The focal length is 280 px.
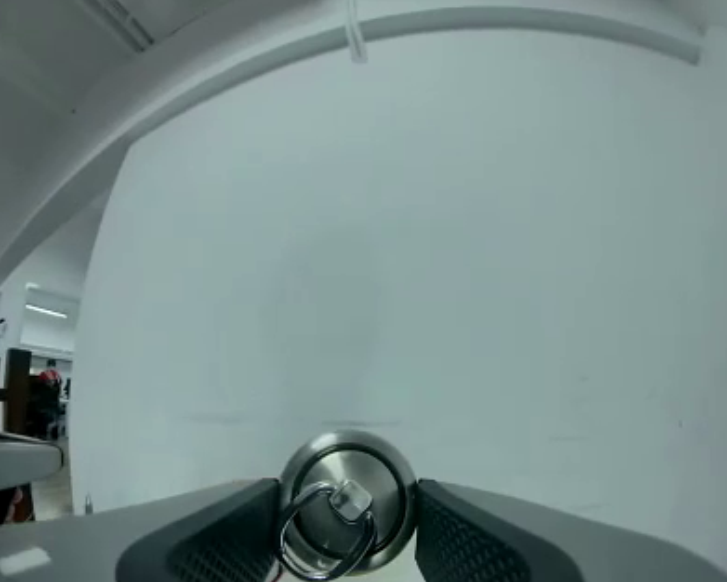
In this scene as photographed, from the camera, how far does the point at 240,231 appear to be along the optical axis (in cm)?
60.0

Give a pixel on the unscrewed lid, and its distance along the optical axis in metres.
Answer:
(348, 506), 0.077 metres

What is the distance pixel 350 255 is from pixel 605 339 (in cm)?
44.5

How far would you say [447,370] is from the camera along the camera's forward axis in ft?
1.317

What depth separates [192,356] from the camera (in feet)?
1.718

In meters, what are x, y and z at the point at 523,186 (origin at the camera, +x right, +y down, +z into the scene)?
(0.290, -0.199, 0.480)

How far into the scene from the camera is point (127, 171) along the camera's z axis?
910mm

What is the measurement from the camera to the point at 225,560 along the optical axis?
0.164 ft

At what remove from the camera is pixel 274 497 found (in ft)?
0.256

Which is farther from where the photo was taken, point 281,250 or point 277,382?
point 281,250

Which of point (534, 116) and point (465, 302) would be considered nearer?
point (465, 302)

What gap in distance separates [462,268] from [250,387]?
42.5 centimetres

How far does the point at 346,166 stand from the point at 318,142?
0.392ft

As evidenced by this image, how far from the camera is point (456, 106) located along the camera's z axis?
58.3cm

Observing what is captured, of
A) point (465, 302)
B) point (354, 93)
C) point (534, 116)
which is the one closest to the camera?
point (465, 302)

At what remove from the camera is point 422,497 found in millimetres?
78

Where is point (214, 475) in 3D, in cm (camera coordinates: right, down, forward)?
(-28.9, 34.3, 42.2)
